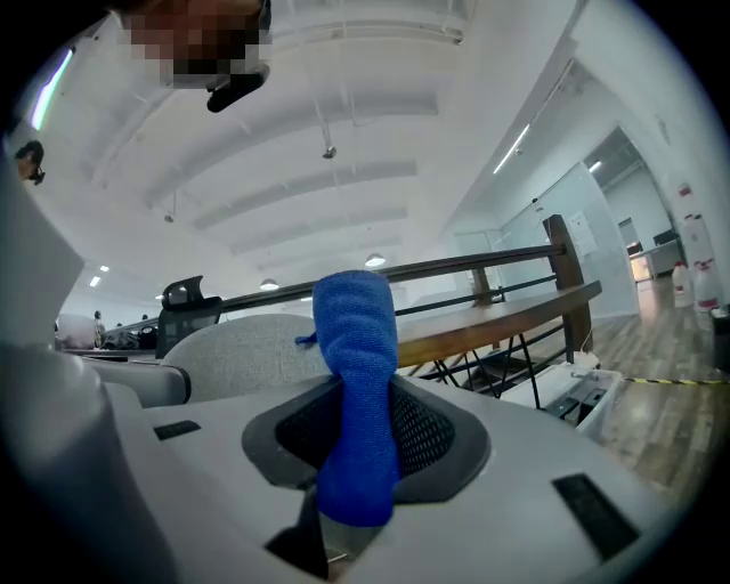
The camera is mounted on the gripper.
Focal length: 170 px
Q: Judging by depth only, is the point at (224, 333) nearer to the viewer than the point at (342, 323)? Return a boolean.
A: false
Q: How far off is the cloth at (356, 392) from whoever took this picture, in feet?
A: 0.3 feet
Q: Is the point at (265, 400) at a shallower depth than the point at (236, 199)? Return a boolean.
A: true
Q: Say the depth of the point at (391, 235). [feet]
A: 17.4 feet
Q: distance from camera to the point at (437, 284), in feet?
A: 13.3 feet
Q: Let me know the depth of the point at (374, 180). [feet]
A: 10.9 feet
